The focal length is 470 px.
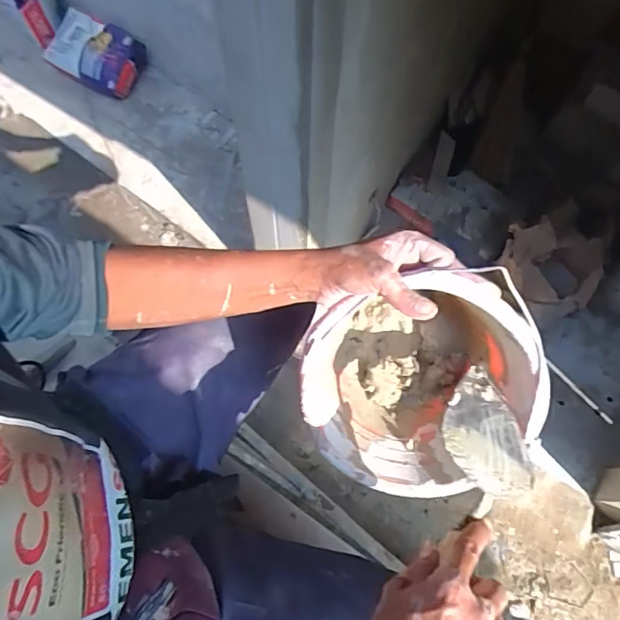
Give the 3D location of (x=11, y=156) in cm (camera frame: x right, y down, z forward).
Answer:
(-150.5, -77.6, 239.3)

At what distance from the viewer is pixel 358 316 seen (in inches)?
23.72

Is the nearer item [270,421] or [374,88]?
[374,88]

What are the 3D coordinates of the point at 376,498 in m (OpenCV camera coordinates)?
(0.265, 0.751, 1.891)

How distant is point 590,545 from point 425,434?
182.9cm

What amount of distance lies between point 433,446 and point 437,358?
4.28 inches

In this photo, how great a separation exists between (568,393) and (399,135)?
4.190 ft

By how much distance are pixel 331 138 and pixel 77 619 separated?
1551mm

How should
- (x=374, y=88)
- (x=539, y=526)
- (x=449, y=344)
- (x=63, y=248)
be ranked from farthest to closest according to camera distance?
(x=539, y=526)
(x=374, y=88)
(x=449, y=344)
(x=63, y=248)

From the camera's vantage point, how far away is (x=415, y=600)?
0.333m

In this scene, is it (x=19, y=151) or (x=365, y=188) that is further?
(x=19, y=151)

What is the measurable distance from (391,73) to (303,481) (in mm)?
1263

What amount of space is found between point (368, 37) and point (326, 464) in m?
1.548

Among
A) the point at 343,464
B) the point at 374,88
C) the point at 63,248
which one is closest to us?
the point at 63,248

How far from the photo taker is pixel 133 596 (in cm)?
44.0

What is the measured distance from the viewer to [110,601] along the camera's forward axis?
1.260ft

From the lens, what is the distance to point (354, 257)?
16.74 inches

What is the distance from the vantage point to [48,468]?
0.321 meters

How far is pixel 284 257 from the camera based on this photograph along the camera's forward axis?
0.440 metres

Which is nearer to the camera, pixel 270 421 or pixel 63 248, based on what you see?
pixel 63 248

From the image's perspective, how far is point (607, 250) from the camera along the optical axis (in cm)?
194.0

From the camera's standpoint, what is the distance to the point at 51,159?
2403 millimetres

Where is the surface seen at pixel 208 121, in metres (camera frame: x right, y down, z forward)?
(-0.515, -0.952, 2.397)
